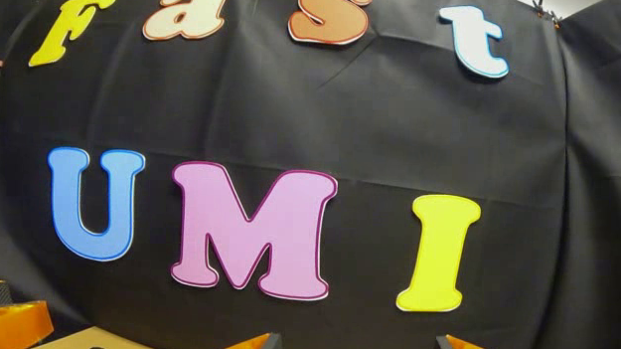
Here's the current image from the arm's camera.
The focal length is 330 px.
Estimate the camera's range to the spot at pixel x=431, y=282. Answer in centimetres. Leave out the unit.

62.7

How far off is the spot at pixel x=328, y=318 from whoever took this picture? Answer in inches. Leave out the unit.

25.1

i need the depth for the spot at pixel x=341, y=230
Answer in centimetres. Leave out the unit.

64.2

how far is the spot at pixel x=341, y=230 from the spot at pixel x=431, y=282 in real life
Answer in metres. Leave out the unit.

0.246

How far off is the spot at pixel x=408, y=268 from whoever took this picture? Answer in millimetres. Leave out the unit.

632

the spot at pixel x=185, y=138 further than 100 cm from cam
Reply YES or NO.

NO

